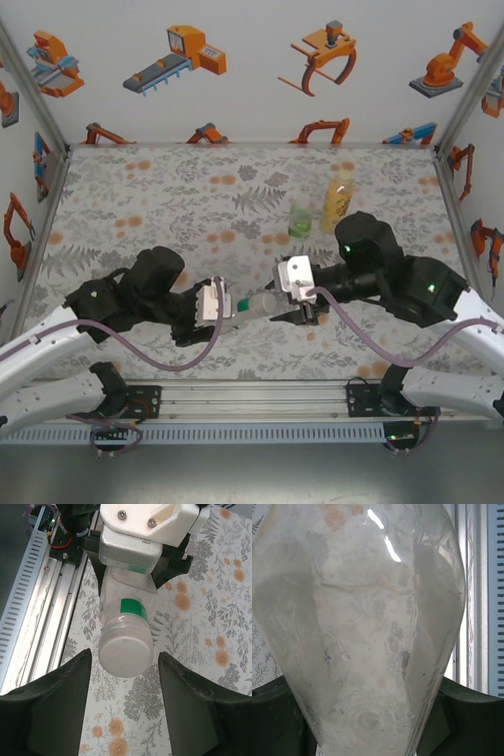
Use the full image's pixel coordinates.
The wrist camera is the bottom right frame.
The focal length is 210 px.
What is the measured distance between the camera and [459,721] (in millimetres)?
65

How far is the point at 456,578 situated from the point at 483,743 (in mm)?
289

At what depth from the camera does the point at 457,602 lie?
1.013 feet

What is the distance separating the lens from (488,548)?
31.0 centimetres

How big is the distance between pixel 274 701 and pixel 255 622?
309 mm

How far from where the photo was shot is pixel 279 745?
0.065m

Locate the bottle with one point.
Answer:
[359, 635]

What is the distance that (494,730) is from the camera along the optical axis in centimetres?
5.1

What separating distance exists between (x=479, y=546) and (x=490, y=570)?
38 millimetres

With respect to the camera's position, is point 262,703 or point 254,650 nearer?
point 262,703

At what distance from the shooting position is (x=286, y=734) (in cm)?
7.1

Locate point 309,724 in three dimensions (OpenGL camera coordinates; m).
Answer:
(-0.032, -0.044, -0.093)

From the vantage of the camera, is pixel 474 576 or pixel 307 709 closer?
pixel 307 709

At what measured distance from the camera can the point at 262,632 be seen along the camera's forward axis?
0.320 m

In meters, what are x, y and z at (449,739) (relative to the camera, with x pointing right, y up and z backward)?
(0.024, -0.037, -0.071)

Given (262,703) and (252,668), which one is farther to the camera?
(252,668)

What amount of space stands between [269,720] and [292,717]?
1.7 centimetres

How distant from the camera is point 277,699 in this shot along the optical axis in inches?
2.58
